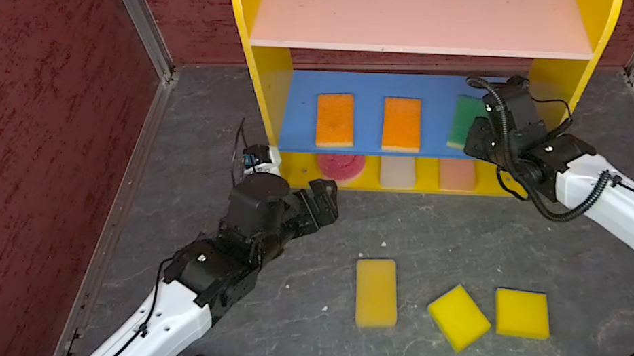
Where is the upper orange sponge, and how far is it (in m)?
(335, 113), 0.939 m
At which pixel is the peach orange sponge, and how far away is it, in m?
(454, 174), 1.001 m
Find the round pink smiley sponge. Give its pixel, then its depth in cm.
(342, 167), 99.8 cm
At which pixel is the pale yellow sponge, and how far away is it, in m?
(376, 282), 0.879 m
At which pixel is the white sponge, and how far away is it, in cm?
(397, 172), 99.6 cm
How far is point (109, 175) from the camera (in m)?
1.02
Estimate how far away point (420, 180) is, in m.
1.00
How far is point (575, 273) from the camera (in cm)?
91.1
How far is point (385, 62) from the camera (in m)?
1.27
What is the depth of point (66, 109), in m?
0.89
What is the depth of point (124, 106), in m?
1.09
